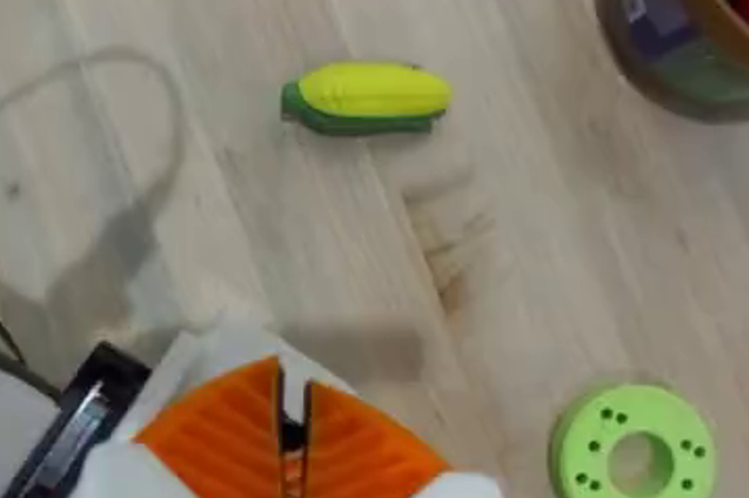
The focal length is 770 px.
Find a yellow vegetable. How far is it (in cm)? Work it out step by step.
Pixel: (367, 95)
Endpoints: (281, 98), (450, 98)
Size in pixels = 450 - 281 = 169 px
Actual size ≈ 9.2 cm
Distance from the camera = focal length * actual size / size in pixels = 770 * 9.2 / 169 = 41.9 cm
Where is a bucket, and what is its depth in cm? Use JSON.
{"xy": [714, 51], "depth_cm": 36.6}
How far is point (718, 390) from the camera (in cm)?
44.5
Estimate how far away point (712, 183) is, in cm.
44.5
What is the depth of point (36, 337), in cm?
41.5
